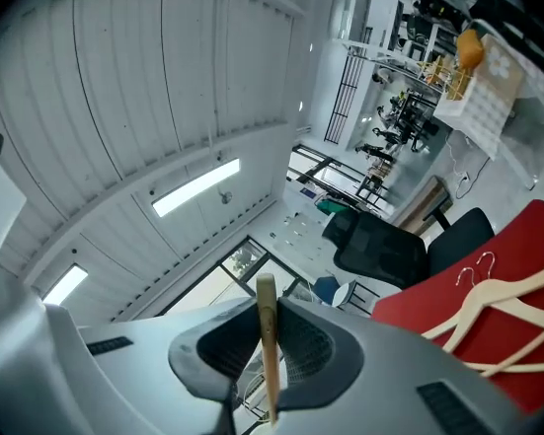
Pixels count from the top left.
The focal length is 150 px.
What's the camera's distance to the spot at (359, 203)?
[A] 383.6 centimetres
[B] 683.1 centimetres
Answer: A
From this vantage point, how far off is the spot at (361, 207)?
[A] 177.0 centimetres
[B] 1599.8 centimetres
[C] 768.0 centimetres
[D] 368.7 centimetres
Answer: D
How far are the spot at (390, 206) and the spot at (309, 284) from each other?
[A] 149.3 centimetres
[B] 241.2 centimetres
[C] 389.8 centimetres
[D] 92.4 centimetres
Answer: B
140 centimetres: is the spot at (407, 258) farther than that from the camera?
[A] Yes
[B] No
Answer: B
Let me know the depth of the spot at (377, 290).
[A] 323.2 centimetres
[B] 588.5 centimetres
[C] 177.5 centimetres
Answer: C
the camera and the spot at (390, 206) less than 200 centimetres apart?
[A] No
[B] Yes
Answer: A
